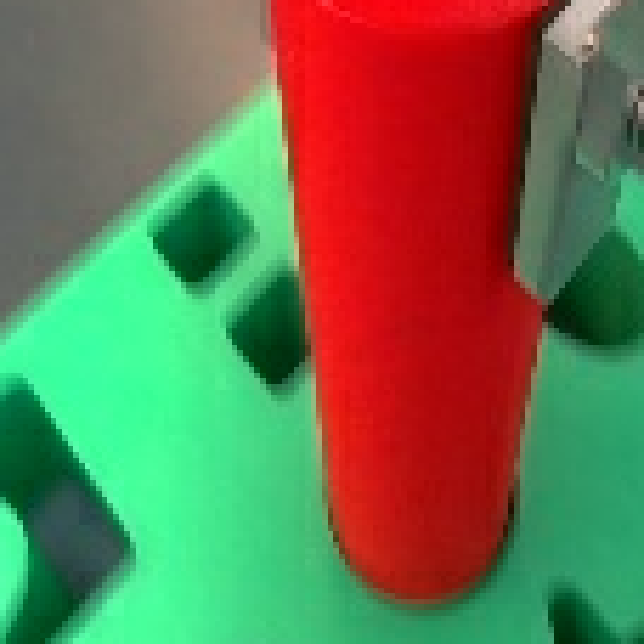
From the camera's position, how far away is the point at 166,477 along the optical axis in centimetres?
24.8

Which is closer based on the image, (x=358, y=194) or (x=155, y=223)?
(x=358, y=194)

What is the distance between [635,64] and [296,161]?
5.5cm

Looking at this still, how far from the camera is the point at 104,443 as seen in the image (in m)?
0.25

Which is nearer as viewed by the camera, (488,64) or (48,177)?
(488,64)

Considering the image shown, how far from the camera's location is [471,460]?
0.17 meters

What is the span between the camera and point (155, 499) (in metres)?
0.25

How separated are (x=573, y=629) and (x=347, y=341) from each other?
11.7cm

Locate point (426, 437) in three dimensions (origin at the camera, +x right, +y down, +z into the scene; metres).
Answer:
(0.020, 0.016, 0.166)

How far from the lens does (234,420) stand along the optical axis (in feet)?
0.83

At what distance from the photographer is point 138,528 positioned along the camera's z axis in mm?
242

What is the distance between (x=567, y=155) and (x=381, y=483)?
0.08 m

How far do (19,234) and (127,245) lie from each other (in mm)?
95

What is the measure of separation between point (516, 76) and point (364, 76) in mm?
20

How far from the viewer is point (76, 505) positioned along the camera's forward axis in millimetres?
298

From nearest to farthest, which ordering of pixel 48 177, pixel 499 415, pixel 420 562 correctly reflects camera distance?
1. pixel 499 415
2. pixel 420 562
3. pixel 48 177

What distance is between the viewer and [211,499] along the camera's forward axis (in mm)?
244

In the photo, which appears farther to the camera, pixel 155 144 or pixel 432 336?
pixel 155 144

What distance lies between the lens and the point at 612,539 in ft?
0.75

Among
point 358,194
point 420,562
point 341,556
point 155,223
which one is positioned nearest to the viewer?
point 358,194

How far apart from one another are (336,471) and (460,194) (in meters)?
0.09

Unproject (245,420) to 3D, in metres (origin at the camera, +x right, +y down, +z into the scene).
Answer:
(-0.021, 0.021, 0.253)

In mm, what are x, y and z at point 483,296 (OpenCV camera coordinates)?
(26, -3, 141)
